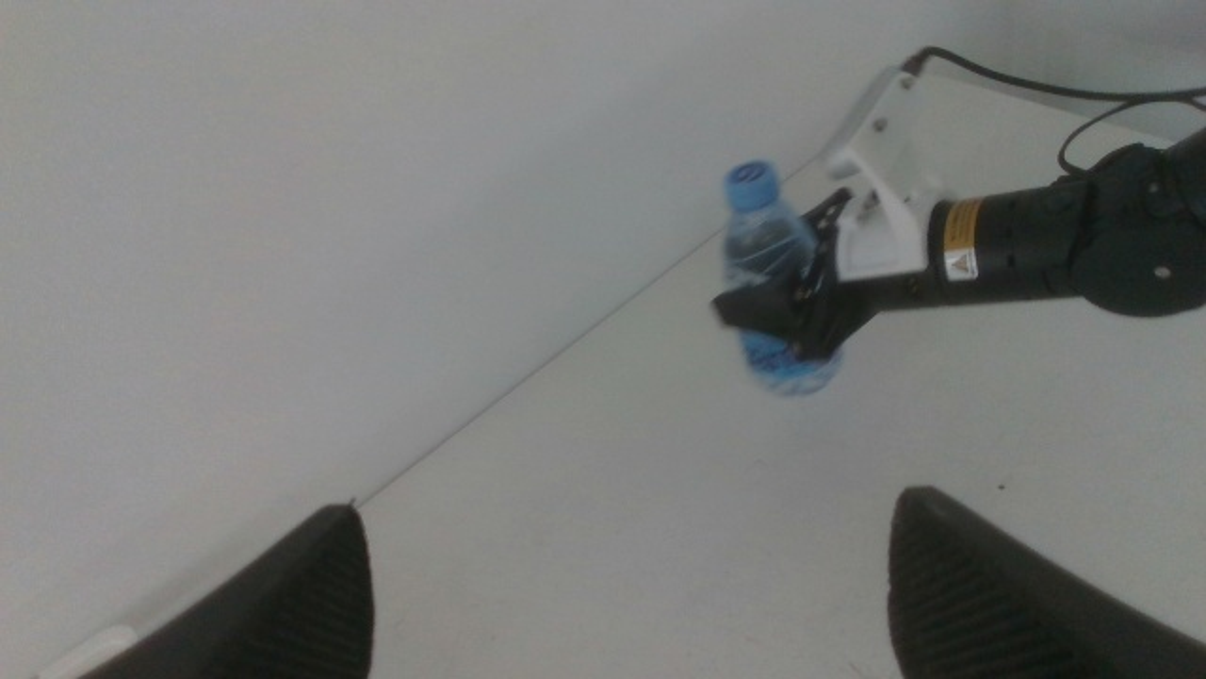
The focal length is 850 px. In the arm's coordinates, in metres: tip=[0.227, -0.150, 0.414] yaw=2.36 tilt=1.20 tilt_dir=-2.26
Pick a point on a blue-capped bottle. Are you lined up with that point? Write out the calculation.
Blue-capped bottle: at (767, 234)
Spot straight below the gripper: below the picture
Offset right in the picture ≈ 0.042 m
Offset up in the picture ≈ 0.331 m
Picture right, in the arm's axes = (cos(yaw), sin(yaw)) = (cos(2.36), sin(2.36)) = (-0.710, 0.704)
Picture up, in the arm's axes = (-sin(yaw), cos(yaw)) = (-0.704, -0.710)
Move = offset right × picture right + offset up × picture up = 0.042 × (-0.710, 0.704) + 0.331 × (-0.704, -0.710) = (-0.263, -0.205) m
Target = tip + move = (0.227, -0.150) + (-0.263, -0.205) = (-0.036, -0.355) m
Length of the move = √((-0.263)² + (-0.205)²) = 0.333 m
Lined up (within 0.02 m)? 0.333 ≥ 0.02, so no
